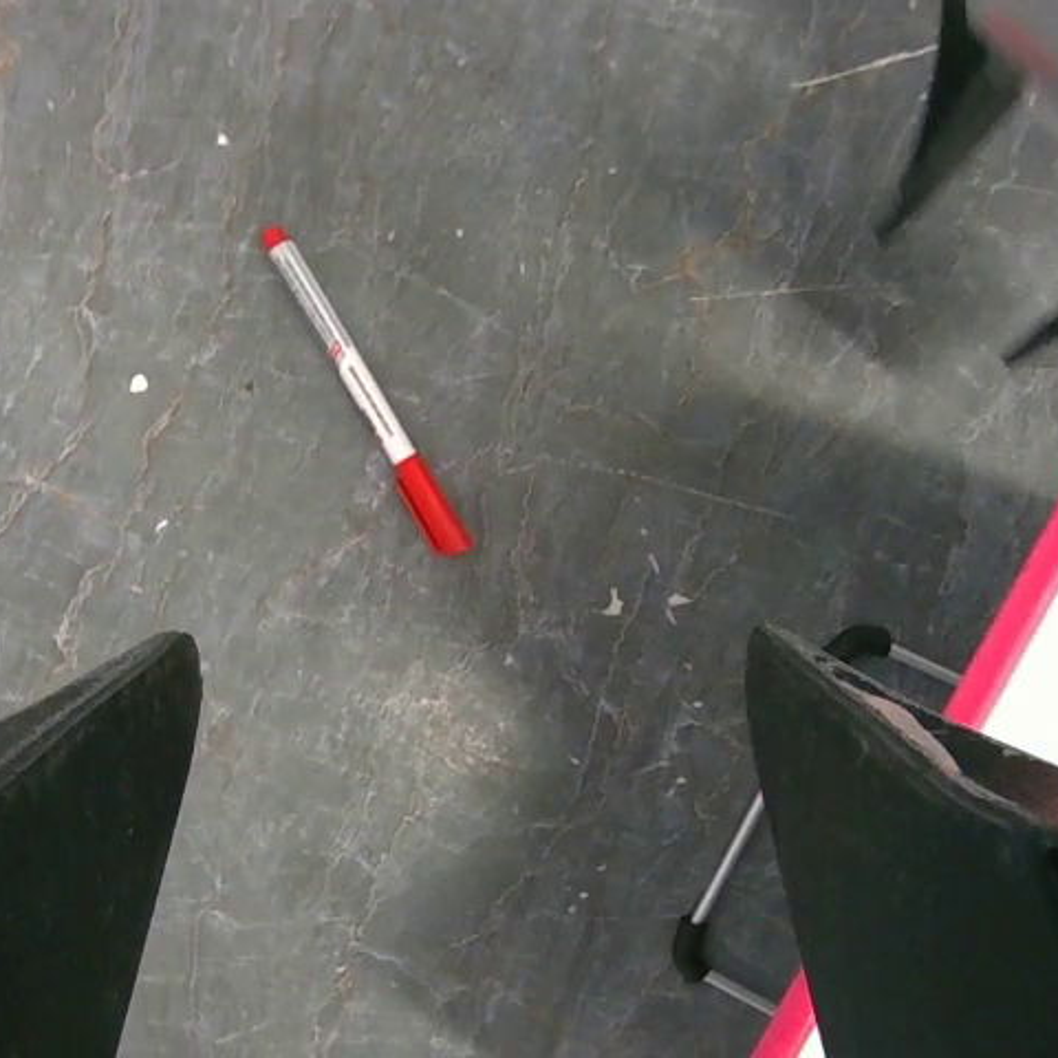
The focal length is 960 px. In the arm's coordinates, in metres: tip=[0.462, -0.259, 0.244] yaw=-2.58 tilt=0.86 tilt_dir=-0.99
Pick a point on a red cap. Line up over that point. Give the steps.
Red cap: at (435, 516)
Spot straight below the gripper: (488, 568)
Error right in the image ≈ -0.020 m
Error up in the image ≈ 0.021 m
Image right, in the arm's axes = (cos(yaw), sin(yaw)) = (cos(-2.58), sin(-2.58)) = (-0.846, -0.533)
Image up, in the arm's axes = (-sin(yaw), cos(yaw)) = (0.533, -0.846)
Move = error right × image right + error up × image up = -0.020 × (-0.846, -0.533) + 0.021 × (0.533, -0.846) = (0.028, -0.007) m
Target = tip + move = (0.462, -0.259) + (0.028, -0.007) = (0.490, -0.266) m
Distance to move = √(0.028² + (-0.007)²) = 0.029 m
Lined up before the move (within 0.02 m)? 0.029 ≥ 0.02, so no
